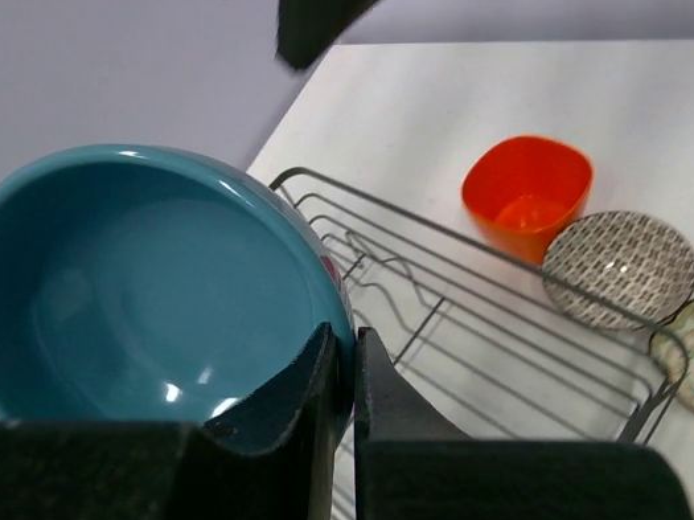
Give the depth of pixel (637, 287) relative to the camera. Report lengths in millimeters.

The distance from the camera to pixel (637, 287) is 424 mm.

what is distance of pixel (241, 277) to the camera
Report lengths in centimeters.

The camera is separated from pixel (241, 277) by 16.7 cm.

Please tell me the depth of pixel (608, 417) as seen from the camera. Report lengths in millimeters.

From the viewpoint of this photo, pixel (608, 417) is 404 mm away.

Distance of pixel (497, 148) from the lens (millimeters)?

The distance from the camera to pixel (497, 148) is 516 mm.

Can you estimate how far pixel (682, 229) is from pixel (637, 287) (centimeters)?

The distance from pixel (637, 287) to pixel (682, 229) is 10.1 cm.

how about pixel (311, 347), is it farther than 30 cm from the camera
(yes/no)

no

